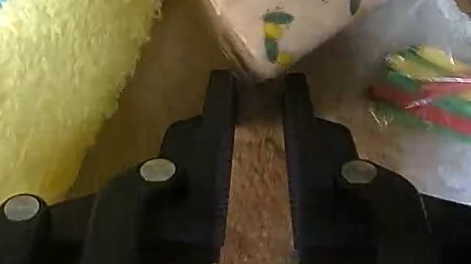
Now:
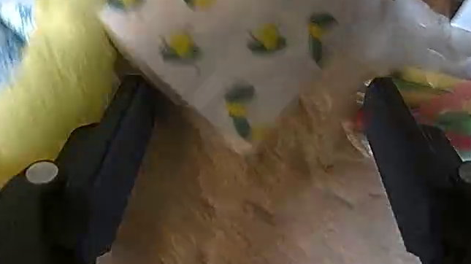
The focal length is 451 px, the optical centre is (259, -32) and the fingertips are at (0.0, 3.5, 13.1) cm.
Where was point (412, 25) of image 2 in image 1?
[438, 12]
